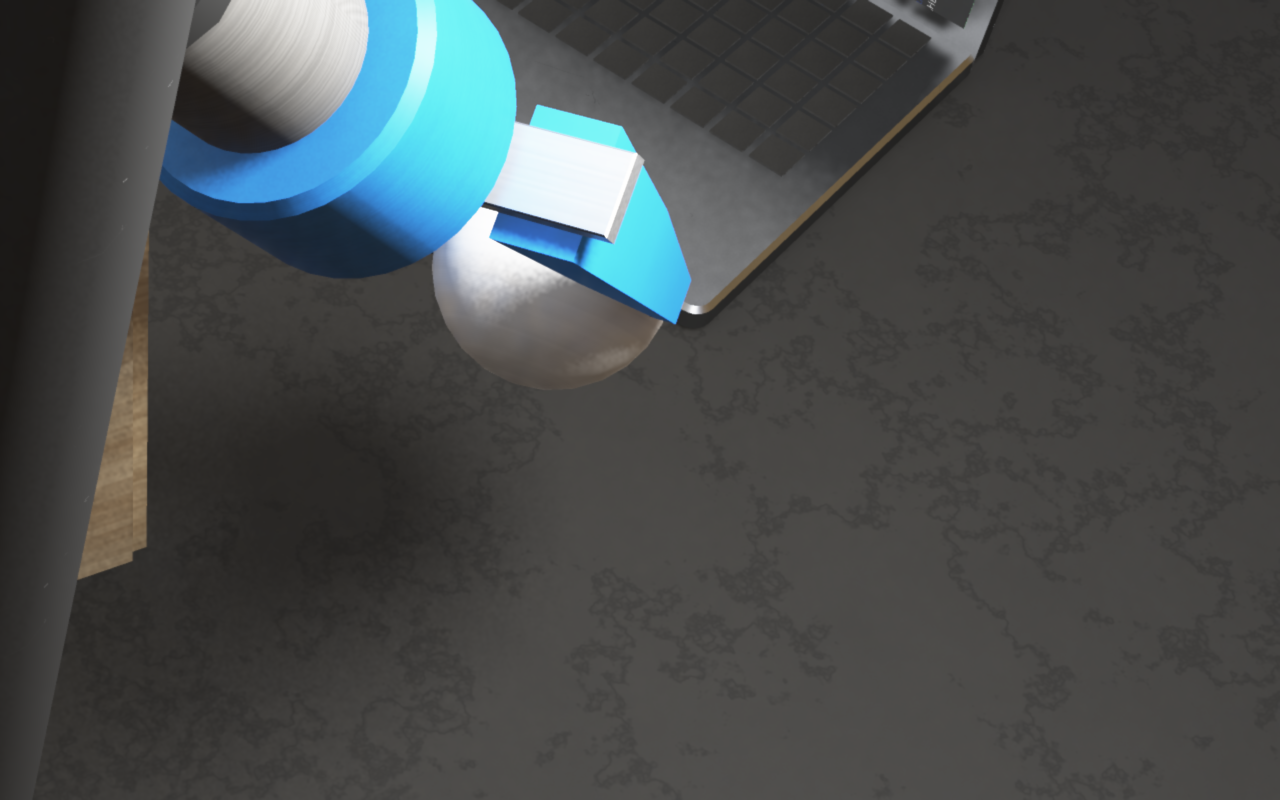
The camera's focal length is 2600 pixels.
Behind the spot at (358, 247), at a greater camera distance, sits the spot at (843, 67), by 47.6cm.
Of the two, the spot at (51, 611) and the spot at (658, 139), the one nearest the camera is the spot at (51, 611).
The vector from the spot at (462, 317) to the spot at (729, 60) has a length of 37.2cm.
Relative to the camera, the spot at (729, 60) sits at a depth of 104.1cm.
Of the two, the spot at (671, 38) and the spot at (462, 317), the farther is the spot at (671, 38).
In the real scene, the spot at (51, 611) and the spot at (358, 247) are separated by 15.1cm, point to point.
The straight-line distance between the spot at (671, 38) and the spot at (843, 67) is 7.1cm.
